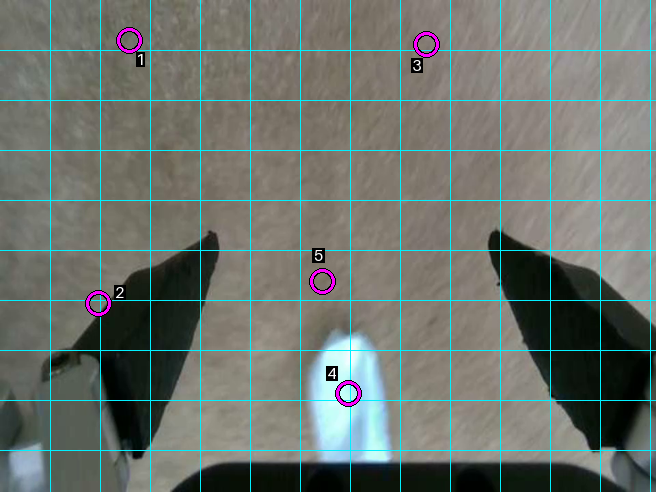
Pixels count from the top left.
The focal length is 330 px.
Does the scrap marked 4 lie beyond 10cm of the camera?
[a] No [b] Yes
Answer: [b] Yes
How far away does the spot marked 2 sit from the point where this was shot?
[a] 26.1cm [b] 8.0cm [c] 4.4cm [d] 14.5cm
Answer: [a] 26.1cm
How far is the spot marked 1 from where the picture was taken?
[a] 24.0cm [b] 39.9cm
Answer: [a] 24.0cm
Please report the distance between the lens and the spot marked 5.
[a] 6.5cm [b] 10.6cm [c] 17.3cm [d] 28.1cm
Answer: [d] 28.1cm
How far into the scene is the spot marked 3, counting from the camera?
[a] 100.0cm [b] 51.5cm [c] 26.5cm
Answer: [c] 26.5cm
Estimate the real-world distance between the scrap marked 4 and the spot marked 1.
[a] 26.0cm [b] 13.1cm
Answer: [a] 26.0cm
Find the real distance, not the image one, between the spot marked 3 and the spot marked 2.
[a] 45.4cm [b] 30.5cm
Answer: [b] 30.5cm
